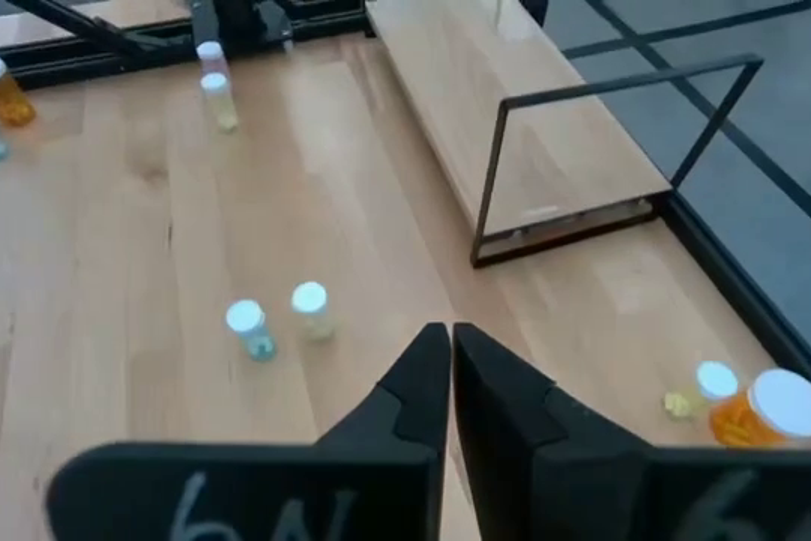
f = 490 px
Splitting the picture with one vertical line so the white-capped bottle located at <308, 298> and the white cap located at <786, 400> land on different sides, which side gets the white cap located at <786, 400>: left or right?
right

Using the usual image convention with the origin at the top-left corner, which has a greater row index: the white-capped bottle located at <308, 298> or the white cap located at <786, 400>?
the white cap

